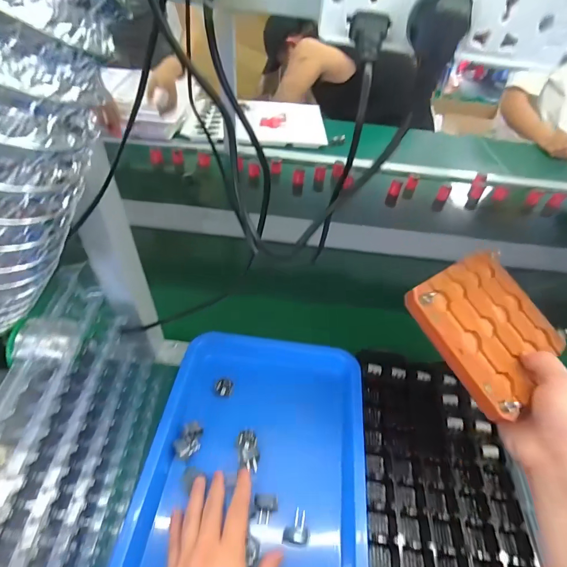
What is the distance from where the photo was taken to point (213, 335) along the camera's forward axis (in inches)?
21.11

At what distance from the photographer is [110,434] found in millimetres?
384

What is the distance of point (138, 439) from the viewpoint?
1.441ft

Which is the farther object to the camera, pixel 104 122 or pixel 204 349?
pixel 104 122

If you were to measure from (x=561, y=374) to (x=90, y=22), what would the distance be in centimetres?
44.4

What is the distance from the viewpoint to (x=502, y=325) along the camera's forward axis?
386 mm

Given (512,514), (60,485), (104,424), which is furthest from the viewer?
(512,514)

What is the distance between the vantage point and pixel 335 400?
0.542m

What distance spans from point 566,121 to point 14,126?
1894 millimetres

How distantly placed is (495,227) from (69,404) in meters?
1.898

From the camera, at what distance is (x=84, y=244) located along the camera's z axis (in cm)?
36.9

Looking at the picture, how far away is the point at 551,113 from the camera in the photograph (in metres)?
1.402

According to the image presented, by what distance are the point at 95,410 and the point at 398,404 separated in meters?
0.395

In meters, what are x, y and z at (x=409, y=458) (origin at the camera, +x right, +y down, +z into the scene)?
(0.167, 0.232, 0.452)

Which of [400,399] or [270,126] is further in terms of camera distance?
[270,126]

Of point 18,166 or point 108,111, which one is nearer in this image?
point 18,166

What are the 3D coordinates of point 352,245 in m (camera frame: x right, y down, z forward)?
(0.225, -0.124, 1.118)

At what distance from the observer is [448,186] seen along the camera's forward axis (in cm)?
94.9

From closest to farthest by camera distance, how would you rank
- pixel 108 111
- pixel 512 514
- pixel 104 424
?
pixel 104 424, pixel 512 514, pixel 108 111

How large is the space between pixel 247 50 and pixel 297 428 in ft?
7.696

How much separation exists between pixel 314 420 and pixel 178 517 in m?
0.230

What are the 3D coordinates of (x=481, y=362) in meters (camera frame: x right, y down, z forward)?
(0.197, 0.079, 0.339)

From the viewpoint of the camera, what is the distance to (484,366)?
33.8cm
